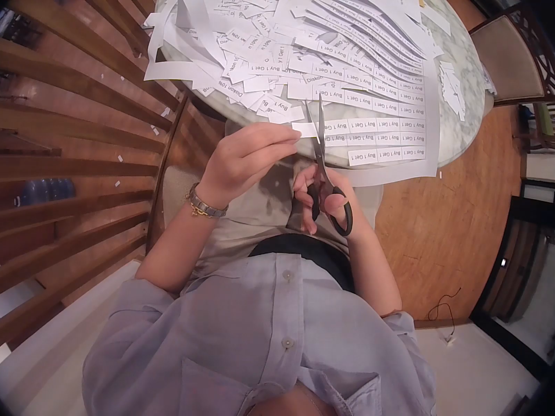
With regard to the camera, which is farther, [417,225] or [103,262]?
[417,225]

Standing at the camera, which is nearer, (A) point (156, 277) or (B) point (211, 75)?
(B) point (211, 75)

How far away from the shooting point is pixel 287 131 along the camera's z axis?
0.628ft

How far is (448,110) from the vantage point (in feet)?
0.772

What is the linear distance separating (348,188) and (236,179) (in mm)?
123

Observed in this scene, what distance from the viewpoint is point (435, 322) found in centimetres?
109.2

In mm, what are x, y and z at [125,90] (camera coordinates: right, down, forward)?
(-876, -687, 862)

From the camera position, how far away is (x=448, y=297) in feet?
3.710

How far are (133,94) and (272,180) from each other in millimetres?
1139

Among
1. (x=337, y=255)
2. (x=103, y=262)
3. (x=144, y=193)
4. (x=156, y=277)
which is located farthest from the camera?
(x=144, y=193)

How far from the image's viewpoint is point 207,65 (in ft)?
0.683

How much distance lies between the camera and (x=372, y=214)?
0.374 meters

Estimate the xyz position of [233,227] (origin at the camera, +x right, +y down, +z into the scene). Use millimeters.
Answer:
(-70, 32, 335)

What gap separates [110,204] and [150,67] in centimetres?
53.8

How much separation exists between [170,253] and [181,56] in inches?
10.11

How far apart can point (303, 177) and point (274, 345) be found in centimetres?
18.0

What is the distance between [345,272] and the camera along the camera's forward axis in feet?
1.097

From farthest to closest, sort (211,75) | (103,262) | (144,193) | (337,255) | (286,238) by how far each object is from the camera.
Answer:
1. (144,193)
2. (103,262)
3. (337,255)
4. (286,238)
5. (211,75)

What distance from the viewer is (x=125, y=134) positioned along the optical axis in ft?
1.791

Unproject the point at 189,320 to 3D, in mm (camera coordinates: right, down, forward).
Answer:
(-81, 106, 167)

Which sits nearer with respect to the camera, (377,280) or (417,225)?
(377,280)

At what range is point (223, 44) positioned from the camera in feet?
0.662

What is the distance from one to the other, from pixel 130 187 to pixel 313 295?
48.10 inches
